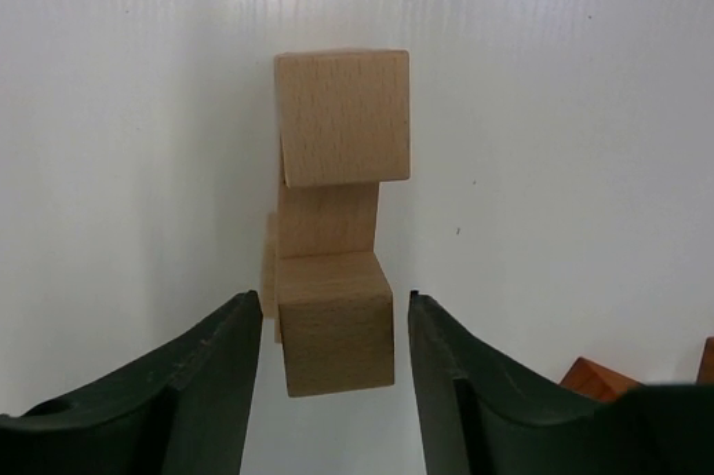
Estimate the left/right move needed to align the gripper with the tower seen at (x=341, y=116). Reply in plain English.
Estimate: 0.003 metres to the right.

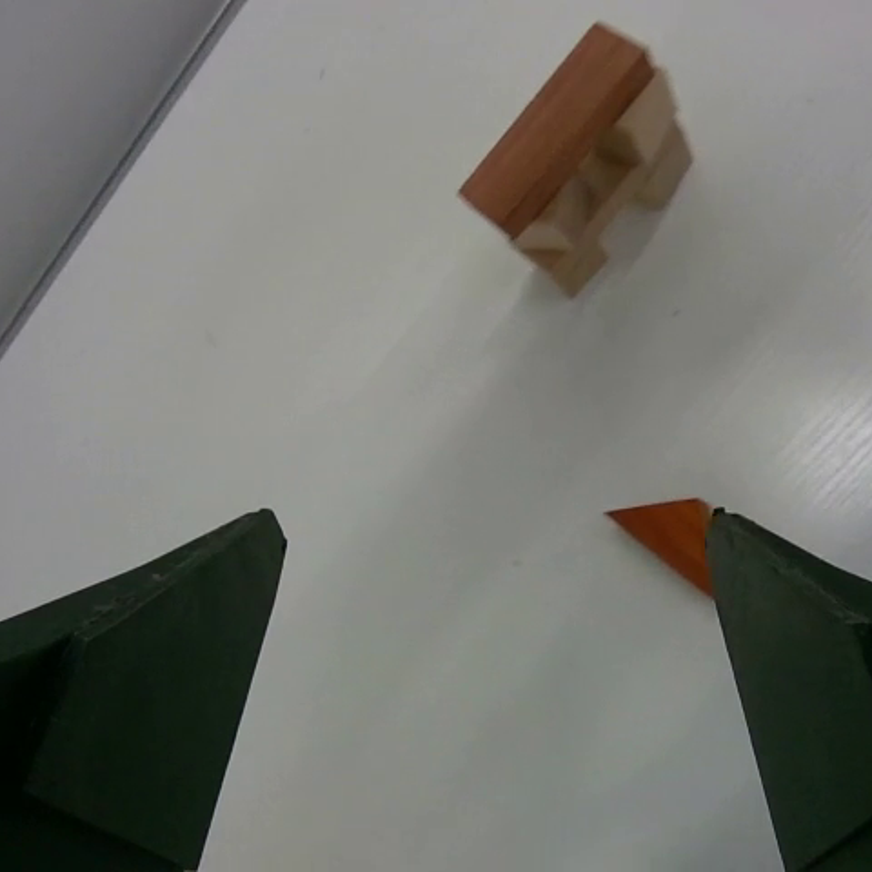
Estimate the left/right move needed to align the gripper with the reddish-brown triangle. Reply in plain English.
Estimate: 0.069 metres to the right.

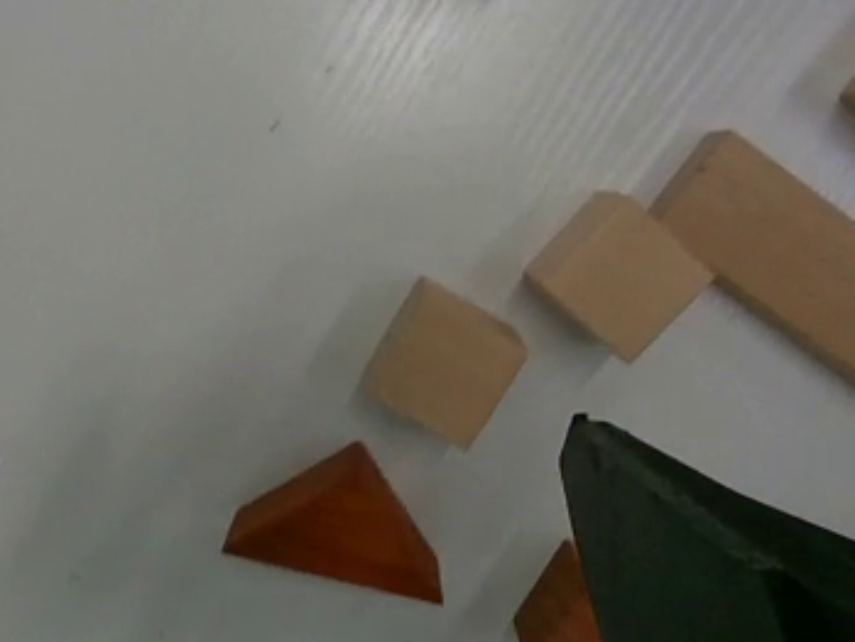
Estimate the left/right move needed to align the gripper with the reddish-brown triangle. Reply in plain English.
Estimate: 0.013 metres to the right.

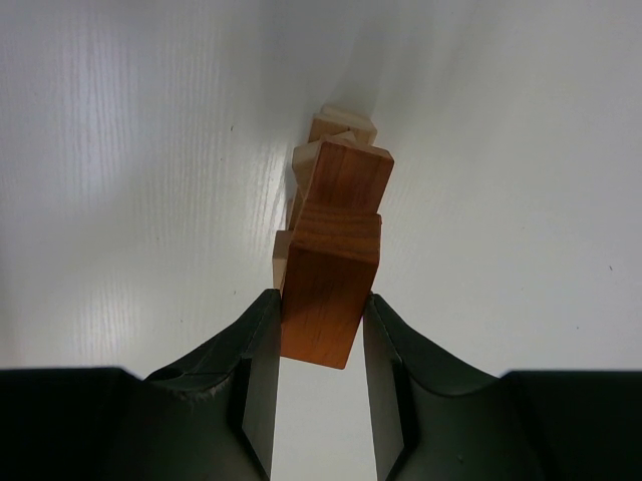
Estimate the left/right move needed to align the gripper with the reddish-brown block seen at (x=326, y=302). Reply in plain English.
Estimate: 0.002 metres to the right.

